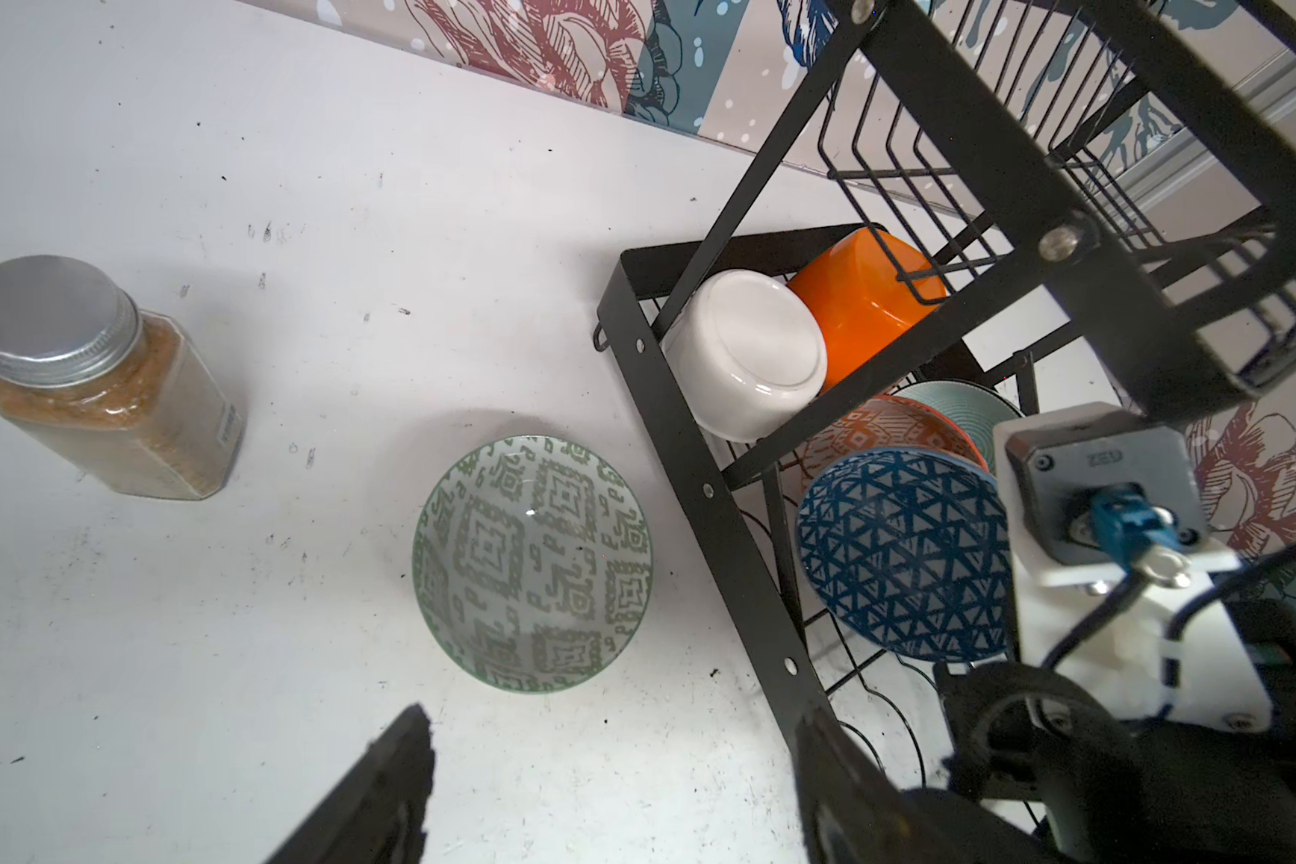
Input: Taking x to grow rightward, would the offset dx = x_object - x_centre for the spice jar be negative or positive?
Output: negative
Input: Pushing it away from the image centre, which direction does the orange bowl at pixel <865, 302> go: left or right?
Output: right
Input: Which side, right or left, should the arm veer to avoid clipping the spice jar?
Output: right
